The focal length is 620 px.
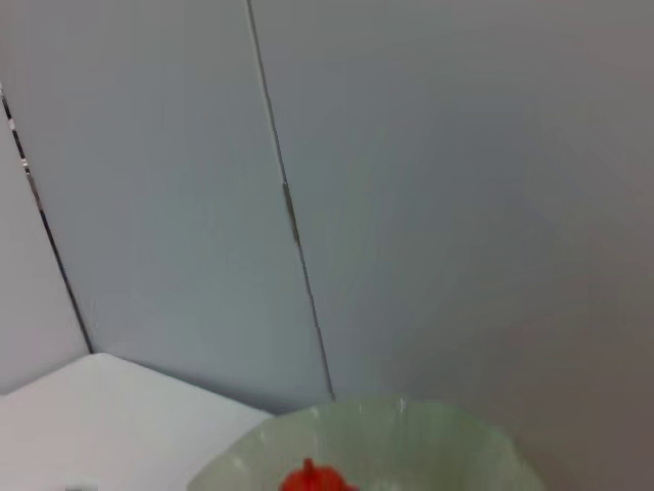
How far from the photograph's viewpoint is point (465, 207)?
1.186ft

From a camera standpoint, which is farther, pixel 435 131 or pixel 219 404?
pixel 219 404

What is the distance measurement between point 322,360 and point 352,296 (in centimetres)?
7.9

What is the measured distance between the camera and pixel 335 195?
0.428 m

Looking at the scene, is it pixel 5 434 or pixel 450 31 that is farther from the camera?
pixel 5 434

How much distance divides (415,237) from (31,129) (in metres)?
0.498

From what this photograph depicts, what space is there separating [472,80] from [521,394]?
190mm

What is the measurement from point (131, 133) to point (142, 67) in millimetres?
69

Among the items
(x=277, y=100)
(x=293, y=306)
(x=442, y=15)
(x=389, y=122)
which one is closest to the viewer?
(x=442, y=15)

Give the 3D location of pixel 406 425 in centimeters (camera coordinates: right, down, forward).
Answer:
(5.0, 12.5, 43.4)

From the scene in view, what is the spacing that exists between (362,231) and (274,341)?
16.3 cm

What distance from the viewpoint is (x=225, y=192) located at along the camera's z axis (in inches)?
20.02

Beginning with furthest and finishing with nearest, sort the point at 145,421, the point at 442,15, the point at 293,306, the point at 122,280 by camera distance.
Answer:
1. the point at 122,280
2. the point at 145,421
3. the point at 293,306
4. the point at 442,15

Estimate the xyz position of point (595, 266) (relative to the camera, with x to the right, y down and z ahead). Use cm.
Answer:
(13.5, 1.0, 32.2)

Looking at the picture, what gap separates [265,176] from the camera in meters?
0.470

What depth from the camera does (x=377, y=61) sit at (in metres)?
0.368

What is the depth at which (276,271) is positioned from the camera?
0.501m

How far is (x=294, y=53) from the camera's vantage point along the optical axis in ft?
1.342

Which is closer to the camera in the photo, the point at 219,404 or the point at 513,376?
the point at 513,376

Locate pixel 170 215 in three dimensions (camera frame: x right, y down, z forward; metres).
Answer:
(-0.151, -0.029, 0.572)

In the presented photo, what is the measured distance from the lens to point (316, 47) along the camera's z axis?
1.296ft

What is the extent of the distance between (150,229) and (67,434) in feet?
0.690

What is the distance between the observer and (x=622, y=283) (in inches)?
12.42
